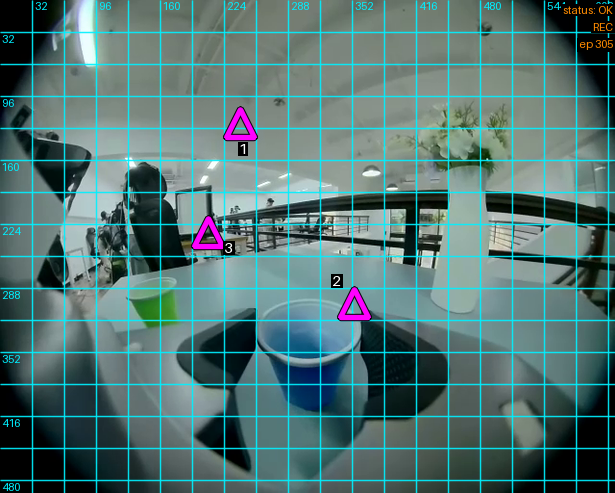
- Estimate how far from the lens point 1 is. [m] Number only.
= 2.54
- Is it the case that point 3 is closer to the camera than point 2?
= No.
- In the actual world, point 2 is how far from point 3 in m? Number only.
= 1.32
